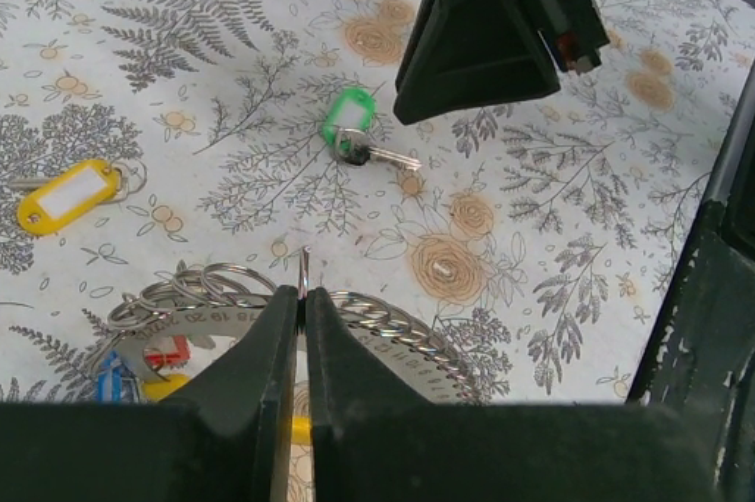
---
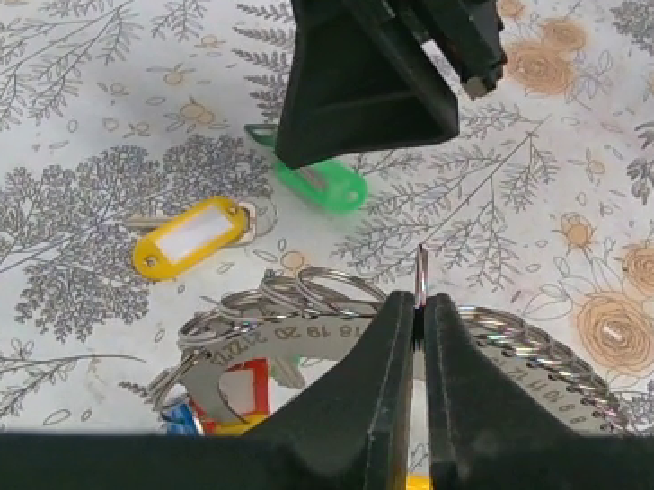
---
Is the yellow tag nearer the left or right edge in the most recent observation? left
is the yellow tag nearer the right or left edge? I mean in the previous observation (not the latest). left
